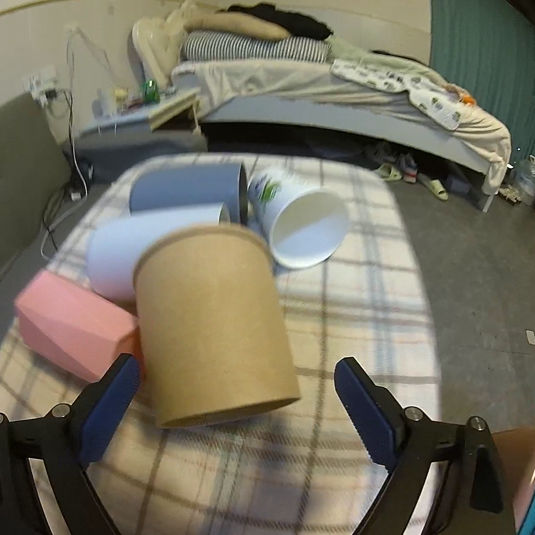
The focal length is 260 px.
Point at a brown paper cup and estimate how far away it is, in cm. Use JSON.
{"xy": [215, 347], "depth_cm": 10.4}
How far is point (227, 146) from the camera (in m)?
1.517
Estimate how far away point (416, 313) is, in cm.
18.0
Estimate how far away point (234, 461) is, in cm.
13.2
